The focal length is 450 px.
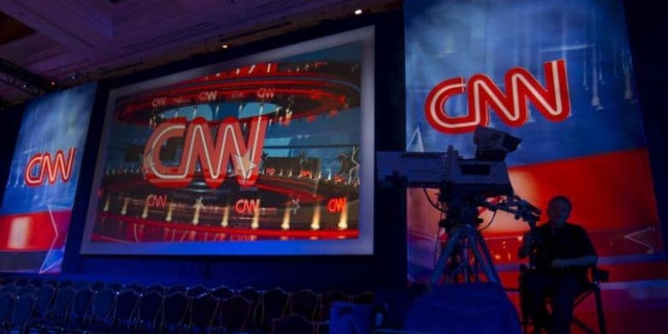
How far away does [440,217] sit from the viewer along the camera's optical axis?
158 inches

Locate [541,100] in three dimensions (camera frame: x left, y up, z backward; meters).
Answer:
(-1.82, 0.58, -3.96)

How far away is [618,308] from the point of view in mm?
3379

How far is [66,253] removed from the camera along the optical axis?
631 cm

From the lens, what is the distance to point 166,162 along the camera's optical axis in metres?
5.73

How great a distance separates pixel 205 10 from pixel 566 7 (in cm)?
410

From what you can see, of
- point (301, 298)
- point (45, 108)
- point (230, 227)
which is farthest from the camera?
point (45, 108)

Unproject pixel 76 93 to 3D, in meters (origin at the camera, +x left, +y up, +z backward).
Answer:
(4.13, 1.17, -7.25)

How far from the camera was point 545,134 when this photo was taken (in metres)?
3.89

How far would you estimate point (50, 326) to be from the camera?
4.65m

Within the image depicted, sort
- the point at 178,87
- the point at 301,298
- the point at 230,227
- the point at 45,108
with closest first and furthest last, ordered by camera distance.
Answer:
1. the point at 301,298
2. the point at 230,227
3. the point at 178,87
4. the point at 45,108

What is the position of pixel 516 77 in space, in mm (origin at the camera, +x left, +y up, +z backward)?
(-1653, 816, -4105)

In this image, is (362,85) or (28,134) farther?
(28,134)

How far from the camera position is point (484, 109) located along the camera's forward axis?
163 inches

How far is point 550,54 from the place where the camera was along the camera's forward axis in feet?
13.2

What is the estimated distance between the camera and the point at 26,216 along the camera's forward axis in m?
6.95

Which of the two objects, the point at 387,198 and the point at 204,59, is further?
the point at 204,59

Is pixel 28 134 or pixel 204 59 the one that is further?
pixel 28 134

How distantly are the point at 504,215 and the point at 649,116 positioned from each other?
4.53 feet

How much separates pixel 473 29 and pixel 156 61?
4.68 metres

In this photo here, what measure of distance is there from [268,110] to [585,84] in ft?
10.6

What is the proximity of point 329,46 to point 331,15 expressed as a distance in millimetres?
574

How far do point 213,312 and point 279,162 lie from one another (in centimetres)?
168
